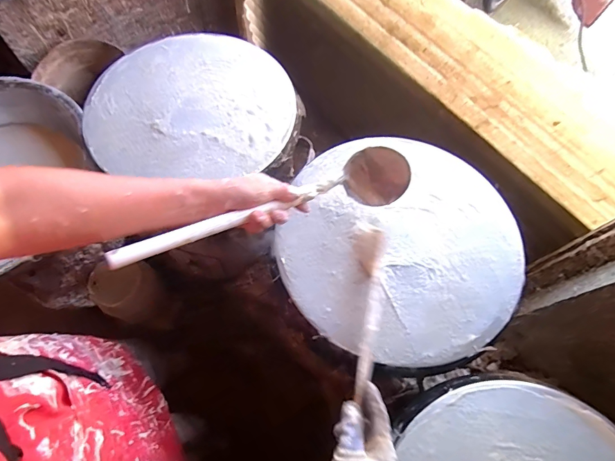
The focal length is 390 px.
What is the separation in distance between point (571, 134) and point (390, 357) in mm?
757

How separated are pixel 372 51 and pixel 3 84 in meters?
1.143

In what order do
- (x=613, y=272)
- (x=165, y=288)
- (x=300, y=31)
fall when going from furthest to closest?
(x=300, y=31)
(x=165, y=288)
(x=613, y=272)

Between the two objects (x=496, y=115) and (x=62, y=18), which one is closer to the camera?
(x=496, y=115)

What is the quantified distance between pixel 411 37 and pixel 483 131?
0.353 metres

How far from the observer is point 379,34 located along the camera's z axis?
4.110ft

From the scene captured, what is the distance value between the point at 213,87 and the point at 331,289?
1.422 ft

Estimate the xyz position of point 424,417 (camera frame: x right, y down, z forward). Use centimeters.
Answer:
(14.8, 23.8, 50.8)

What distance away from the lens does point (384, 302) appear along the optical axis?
22.28 inches

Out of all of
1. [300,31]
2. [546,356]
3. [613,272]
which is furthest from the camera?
[300,31]

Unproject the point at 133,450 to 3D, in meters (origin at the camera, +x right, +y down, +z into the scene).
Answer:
(-0.250, 0.316, 0.542)

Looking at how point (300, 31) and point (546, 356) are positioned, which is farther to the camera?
point (300, 31)

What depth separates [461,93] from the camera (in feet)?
3.682

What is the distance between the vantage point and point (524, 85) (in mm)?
968

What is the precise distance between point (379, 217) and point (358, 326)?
0.570 ft

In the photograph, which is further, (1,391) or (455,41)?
(455,41)

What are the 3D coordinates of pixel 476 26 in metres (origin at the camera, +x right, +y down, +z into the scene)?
(0.416, -0.504, 0.992)

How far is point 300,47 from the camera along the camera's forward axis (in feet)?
5.415

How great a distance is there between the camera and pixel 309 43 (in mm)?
1592

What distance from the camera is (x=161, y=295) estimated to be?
3.816ft

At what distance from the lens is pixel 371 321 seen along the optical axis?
1.716 ft

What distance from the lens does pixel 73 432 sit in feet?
1.296

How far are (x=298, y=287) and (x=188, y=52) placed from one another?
1.748ft
